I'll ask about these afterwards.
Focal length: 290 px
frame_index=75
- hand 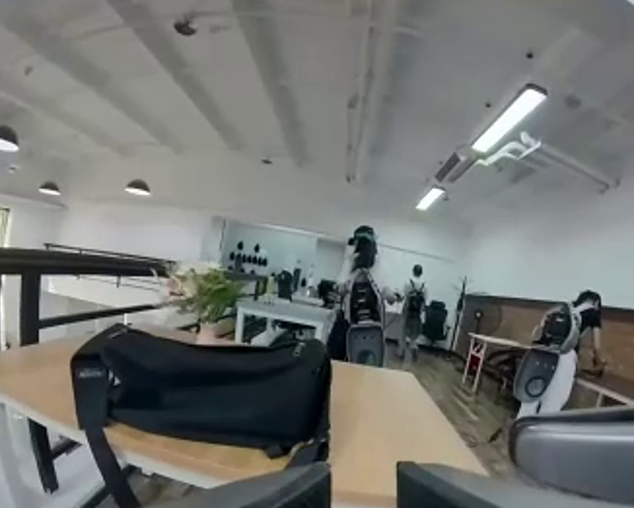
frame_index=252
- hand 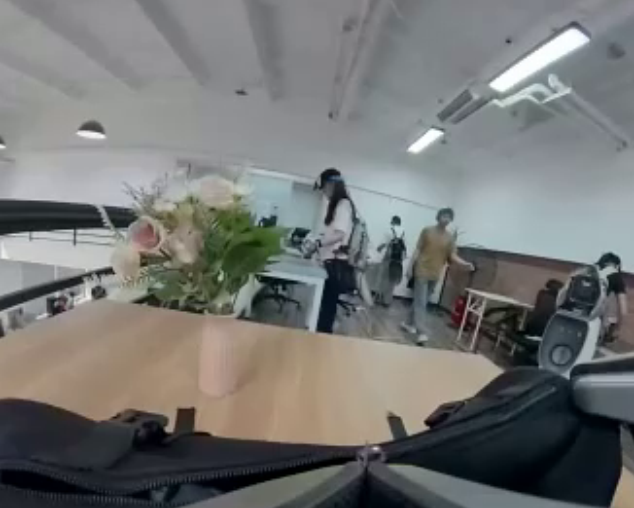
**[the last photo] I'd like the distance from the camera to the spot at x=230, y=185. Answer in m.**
approximately 0.32 m

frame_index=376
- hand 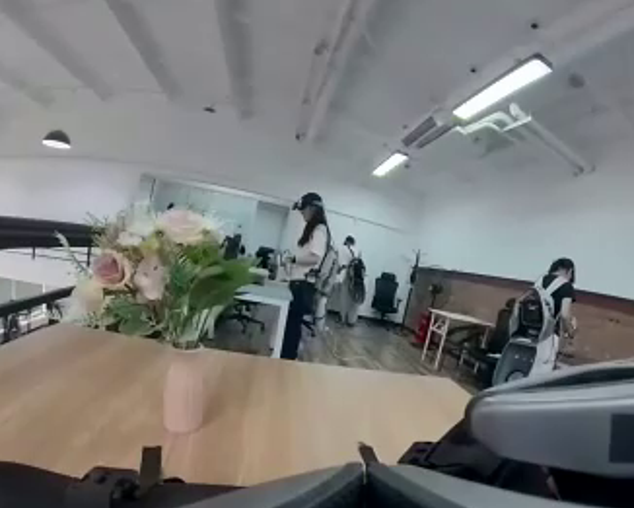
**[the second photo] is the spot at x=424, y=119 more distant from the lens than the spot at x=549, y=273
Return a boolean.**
true

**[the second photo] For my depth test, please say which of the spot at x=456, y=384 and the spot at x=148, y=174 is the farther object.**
the spot at x=148, y=174

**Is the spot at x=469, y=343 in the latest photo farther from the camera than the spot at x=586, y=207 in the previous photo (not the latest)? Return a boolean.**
true

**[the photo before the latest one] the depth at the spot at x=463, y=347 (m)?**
approximately 3.28 m

